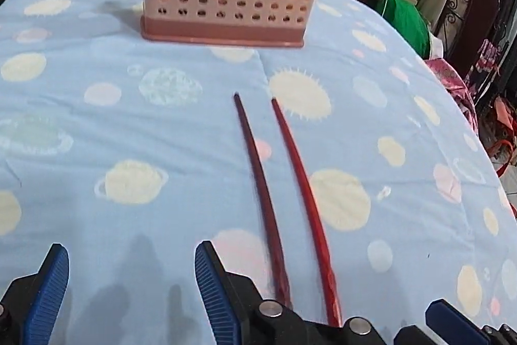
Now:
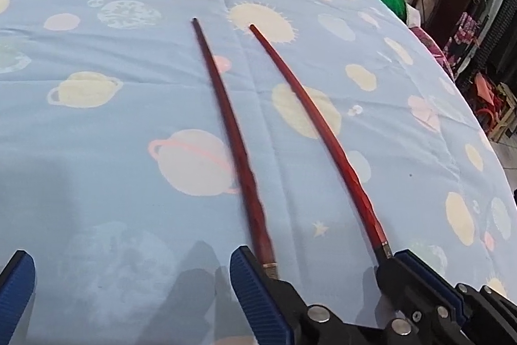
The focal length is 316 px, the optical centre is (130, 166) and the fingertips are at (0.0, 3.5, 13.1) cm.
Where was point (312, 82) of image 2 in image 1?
[345, 165]
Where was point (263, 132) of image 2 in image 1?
[299, 228]
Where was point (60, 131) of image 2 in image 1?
[109, 229]
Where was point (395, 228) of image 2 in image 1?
[410, 311]
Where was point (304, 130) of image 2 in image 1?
[336, 222]
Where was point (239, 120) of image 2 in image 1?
[277, 216]
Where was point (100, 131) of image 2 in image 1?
[148, 231]
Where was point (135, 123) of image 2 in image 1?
[181, 223]
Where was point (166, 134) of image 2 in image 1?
[210, 235]
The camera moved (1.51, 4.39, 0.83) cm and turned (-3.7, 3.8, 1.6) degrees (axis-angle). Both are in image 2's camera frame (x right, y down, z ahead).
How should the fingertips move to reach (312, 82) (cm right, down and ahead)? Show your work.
Same point in image 1: (345, 165)
Lens distortion: too large to triangulate
Depth by eye ≈ 20.1 cm
Right of the camera ≈ 13.5 cm
Down from the camera ≈ -6.2 cm
Offset = (right, down, depth) − fingertips = (13.5, -6.2, 20.1) − (0.0, 3.5, 13.1) = (13.5, -9.7, 7.0) cm
Between the fingers? no
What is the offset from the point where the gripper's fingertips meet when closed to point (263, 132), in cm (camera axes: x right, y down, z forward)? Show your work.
Same point in image 1: (299, 228)
Lens distortion: too large to triangulate
Depth by eye ≈ 17.1 cm
Right of the camera ≈ 7.7 cm
Down from the camera ≈ -1.9 cm
Offset = (right, down, depth) − fingertips = (7.7, -1.9, 17.1) − (0.0, 3.5, 13.1) = (7.7, -5.4, 4.0) cm
Between the fingers? no
